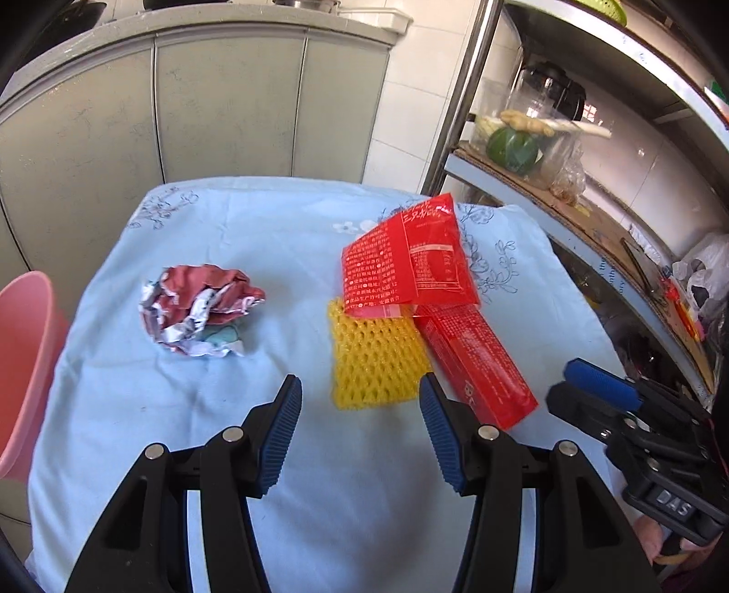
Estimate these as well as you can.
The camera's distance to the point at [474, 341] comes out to 17.1 cm.
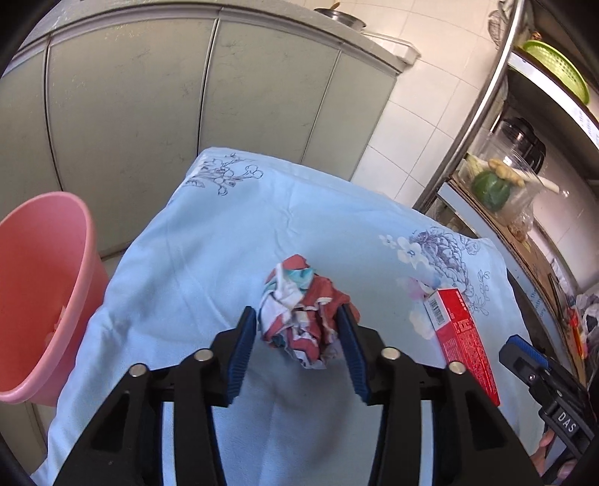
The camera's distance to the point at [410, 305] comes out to 19.5 cm.
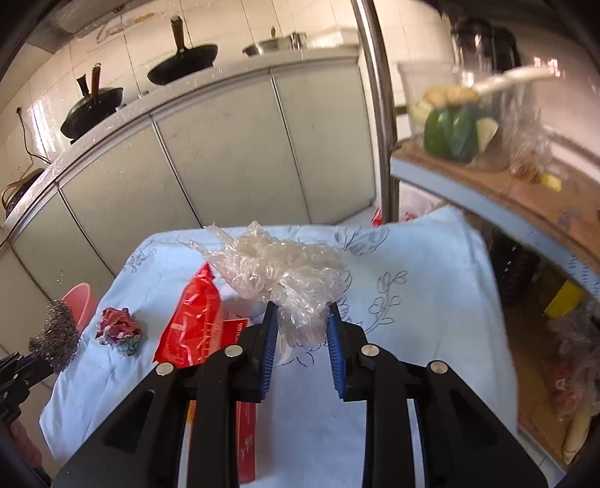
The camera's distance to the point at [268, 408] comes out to 14.2 cm.
